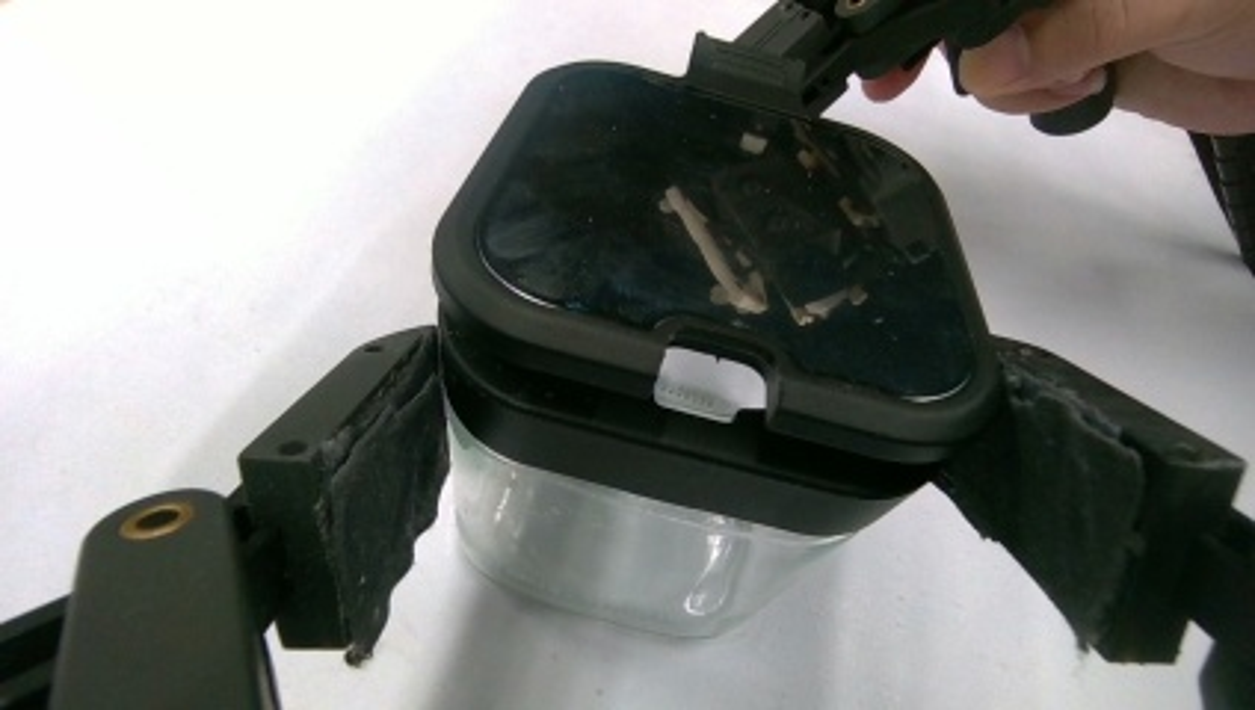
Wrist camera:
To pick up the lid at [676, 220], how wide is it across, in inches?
2.7 in or so.
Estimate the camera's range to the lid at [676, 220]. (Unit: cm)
I'd estimate 8.3 cm.
